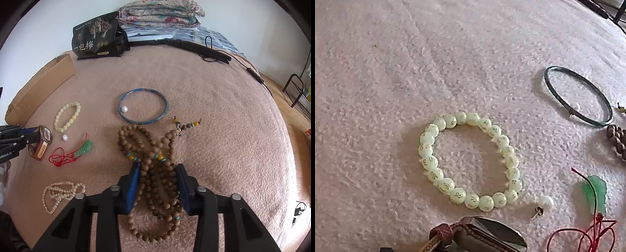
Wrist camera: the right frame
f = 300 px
Input: need distance the watch at (490, 238) to the pink blanket at (339, 111)
(in centimeters) Round it.
Output: about 11 cm
Input: Checking: how far is pixel (438, 88) from the loose pearl at (549, 201), in centimeters? Round it.
Output: about 10 cm
Input: From where this photo was taken, how far away is the watch at (490, 238), in centimeters? Round it.
Output: about 11 cm
Input: Looking at this photo, what's the depth of the loose pearl at (549, 201), in centimeters? Round it.
Output: about 15 cm
